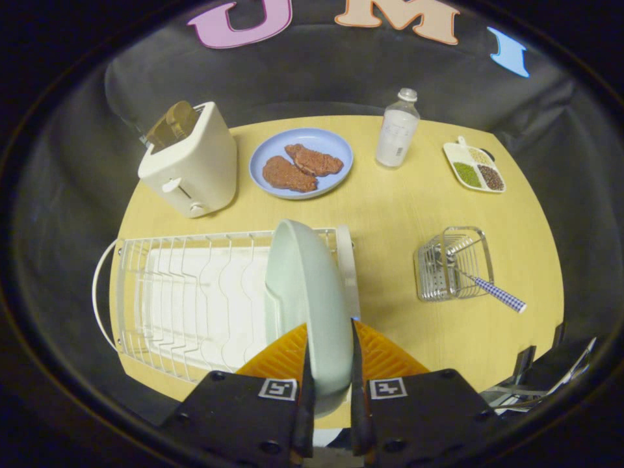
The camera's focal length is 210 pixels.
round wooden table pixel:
x=408, y=208
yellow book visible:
no
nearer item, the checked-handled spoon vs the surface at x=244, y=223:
checked-handled spoon
